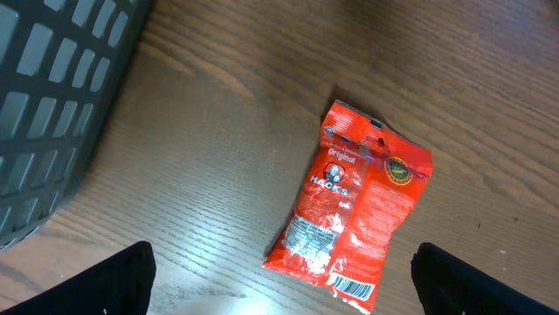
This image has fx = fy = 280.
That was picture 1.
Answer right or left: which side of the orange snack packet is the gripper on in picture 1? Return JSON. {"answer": "left"}
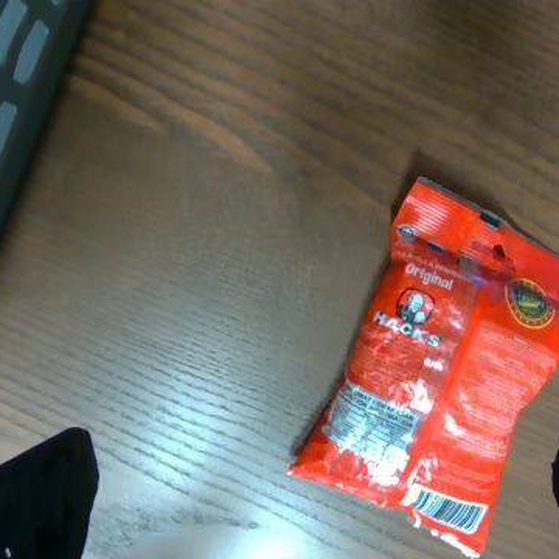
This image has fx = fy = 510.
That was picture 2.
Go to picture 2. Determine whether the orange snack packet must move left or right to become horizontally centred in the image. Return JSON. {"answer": "left"}
